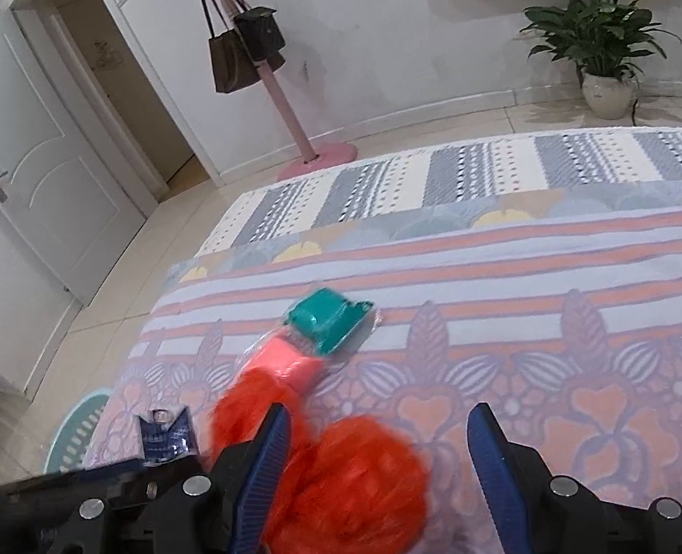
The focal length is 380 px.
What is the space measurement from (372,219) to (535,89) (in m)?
1.400

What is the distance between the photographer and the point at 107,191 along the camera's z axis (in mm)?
2101

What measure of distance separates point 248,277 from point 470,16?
1409 mm

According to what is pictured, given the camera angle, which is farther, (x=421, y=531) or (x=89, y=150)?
(x=89, y=150)

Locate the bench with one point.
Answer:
(660, 413)

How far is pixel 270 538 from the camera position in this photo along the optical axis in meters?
0.161

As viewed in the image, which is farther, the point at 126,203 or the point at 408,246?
the point at 126,203

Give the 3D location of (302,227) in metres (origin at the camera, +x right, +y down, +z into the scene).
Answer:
(-0.044, -0.057, 0.428)

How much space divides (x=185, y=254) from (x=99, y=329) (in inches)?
22.22

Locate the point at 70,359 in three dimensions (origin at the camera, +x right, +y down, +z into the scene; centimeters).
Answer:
(-135.9, 35.2, 150.0)

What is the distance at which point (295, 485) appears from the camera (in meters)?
0.169

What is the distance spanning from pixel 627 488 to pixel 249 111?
6.244 feet

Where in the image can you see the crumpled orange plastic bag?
(352, 512)

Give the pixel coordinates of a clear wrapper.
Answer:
(321, 333)

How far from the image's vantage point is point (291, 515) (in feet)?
0.532

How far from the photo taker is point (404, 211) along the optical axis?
35.7cm

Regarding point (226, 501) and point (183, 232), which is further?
point (183, 232)

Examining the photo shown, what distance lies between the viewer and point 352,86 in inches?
59.53

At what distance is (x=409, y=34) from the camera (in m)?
1.285

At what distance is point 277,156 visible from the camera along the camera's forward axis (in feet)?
6.010
